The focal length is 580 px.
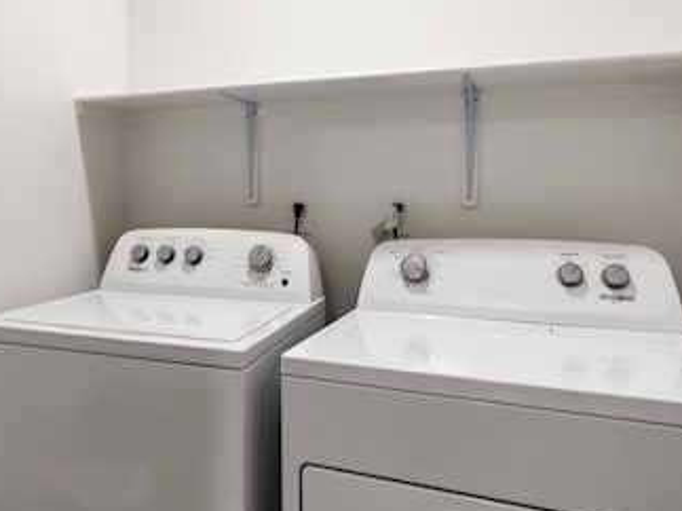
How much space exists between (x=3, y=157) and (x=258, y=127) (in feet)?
2.54

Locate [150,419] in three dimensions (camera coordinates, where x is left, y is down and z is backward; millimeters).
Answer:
(373, 313, -1118)

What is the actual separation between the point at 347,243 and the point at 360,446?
820 mm

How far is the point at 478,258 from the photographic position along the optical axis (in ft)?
5.03

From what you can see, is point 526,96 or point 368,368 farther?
point 526,96

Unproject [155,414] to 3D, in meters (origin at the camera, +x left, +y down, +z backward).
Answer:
(0.36, 0.30, -1.12)

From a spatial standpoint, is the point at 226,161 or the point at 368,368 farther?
the point at 226,161

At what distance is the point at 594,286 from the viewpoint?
1.45 m

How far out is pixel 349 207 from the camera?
5.87 ft

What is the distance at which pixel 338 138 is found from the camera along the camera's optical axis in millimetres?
1780

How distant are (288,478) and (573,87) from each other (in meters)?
1.21

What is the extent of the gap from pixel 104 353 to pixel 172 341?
150 mm

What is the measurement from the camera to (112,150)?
1.91 meters

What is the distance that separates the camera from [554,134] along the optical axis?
1644 mm

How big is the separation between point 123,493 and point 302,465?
374 millimetres

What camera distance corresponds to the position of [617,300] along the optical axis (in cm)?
142

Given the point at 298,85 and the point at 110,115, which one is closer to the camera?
the point at 298,85

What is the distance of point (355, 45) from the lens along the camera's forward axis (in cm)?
174

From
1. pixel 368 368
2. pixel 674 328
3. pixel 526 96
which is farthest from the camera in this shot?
pixel 526 96

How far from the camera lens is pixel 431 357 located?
3.70ft

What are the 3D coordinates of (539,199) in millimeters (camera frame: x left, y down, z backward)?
(-511, -159, -1669)

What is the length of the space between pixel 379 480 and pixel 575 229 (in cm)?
93

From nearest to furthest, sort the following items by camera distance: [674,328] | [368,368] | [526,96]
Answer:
[368,368], [674,328], [526,96]
